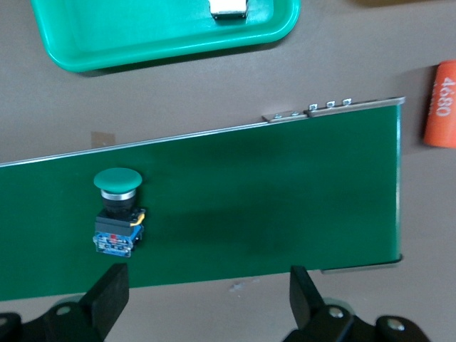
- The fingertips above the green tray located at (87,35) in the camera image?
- No.
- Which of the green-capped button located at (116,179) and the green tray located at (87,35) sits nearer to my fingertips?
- The green-capped button is nearest.
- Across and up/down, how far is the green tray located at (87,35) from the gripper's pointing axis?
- It's 13.8 cm left and 18.9 cm up.
